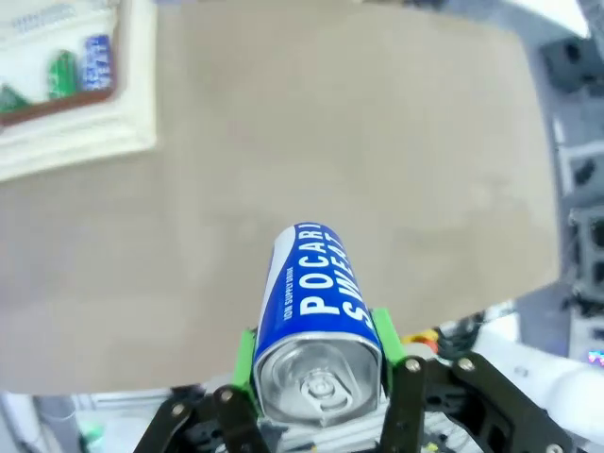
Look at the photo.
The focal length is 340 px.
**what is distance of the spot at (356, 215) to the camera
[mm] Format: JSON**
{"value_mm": 541}

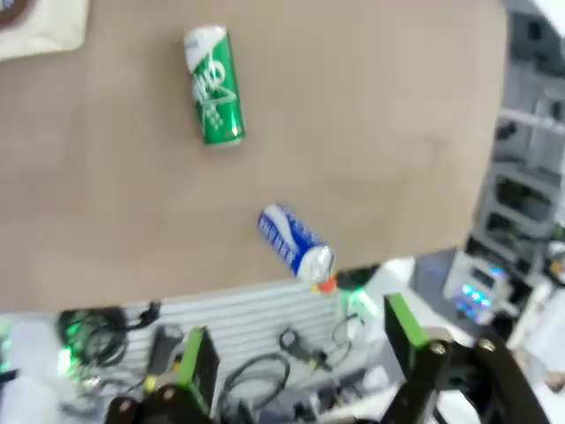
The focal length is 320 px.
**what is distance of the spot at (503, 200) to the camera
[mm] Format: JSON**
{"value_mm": 2123}

